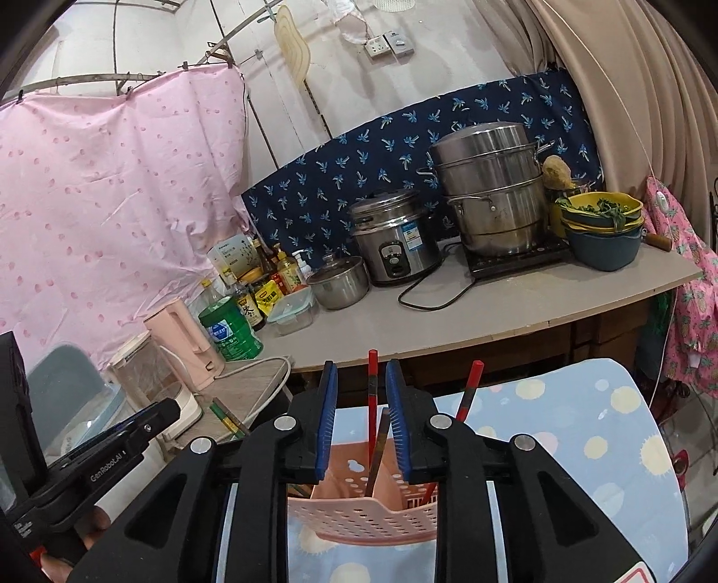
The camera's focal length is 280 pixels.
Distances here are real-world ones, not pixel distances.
The straight-line distance between point column 481, row 159 and point column 478, row 202 is 10.2 centimetres.
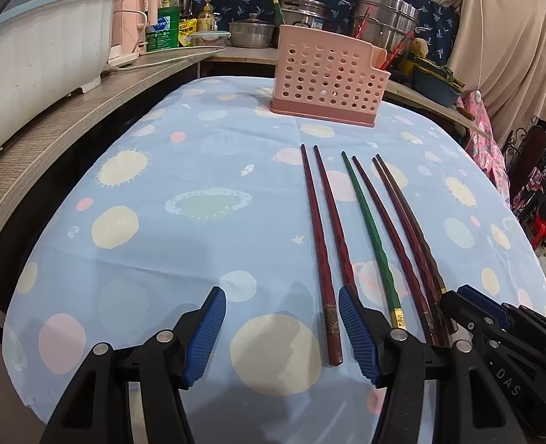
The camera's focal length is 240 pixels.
The straight-line distance between point column 108, row 274 and point column 294, row 128 is 28.3 centimetres.
